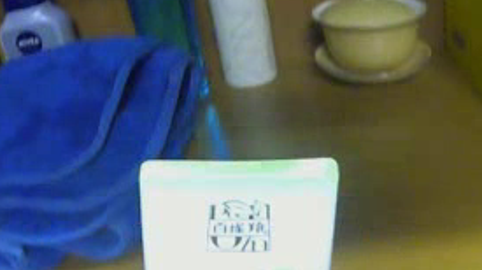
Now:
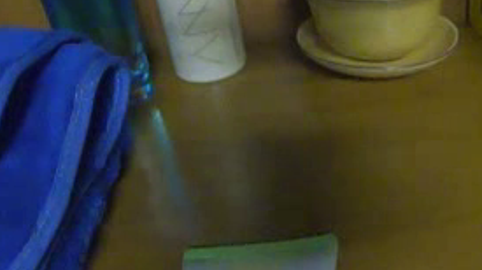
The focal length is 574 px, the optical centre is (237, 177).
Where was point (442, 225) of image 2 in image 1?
[406, 170]
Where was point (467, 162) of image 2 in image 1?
[428, 135]
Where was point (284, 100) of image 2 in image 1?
[303, 98]
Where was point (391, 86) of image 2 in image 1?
[382, 88]
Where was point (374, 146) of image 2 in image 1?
[365, 126]
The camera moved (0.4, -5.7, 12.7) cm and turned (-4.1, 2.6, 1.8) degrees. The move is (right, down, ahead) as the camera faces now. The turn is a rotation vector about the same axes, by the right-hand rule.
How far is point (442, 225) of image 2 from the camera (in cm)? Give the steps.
Match in image 1: (406, 170)
Lens distortion: too large to triangulate
Estimated depth ≈ 23.5 cm
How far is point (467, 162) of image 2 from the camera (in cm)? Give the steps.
Match in image 1: (428, 135)
Lens distortion: too large to triangulate
Estimated depth ≈ 26.4 cm
